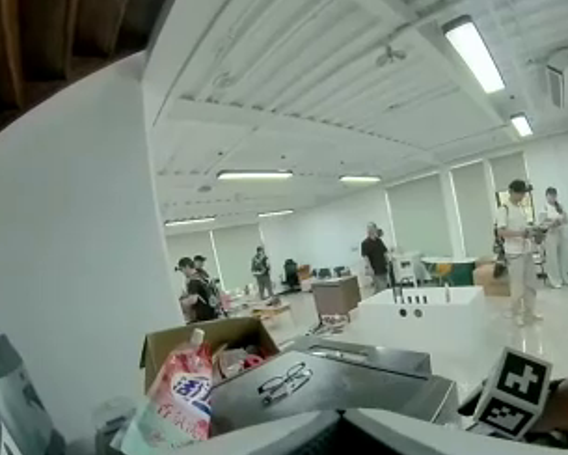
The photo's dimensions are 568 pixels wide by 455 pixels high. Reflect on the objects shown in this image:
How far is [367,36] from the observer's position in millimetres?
1911

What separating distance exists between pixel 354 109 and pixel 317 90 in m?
0.69

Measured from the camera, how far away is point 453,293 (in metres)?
2.79

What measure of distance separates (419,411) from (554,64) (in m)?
3.30

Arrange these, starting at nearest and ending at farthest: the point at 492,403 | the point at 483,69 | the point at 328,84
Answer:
the point at 492,403
the point at 483,69
the point at 328,84

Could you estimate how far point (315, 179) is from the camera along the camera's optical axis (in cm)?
499.4

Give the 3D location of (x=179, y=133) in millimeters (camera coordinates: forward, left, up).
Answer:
(3045, 1139, 1030)

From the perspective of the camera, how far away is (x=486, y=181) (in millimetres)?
4135

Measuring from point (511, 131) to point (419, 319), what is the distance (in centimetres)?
341.1

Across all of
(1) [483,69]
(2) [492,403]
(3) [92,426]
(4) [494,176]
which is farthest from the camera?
(4) [494,176]

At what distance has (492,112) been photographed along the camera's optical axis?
2.84 meters

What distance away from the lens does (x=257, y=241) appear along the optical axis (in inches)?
219.91

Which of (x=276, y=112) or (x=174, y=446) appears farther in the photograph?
(x=276, y=112)

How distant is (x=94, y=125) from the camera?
1.46 metres

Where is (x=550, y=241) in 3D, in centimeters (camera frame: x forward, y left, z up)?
(316.8, -404.4, -6.4)

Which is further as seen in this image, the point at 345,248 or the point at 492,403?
the point at 345,248

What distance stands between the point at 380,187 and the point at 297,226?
1.77 m

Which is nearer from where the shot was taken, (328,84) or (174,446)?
(174,446)

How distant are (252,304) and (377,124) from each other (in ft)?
12.32

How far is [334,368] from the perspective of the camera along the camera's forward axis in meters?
0.62

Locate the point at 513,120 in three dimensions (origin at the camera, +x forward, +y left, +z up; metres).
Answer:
(2.817, -2.814, 1.495)

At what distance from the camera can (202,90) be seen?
2396 millimetres

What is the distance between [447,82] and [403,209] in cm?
276.1
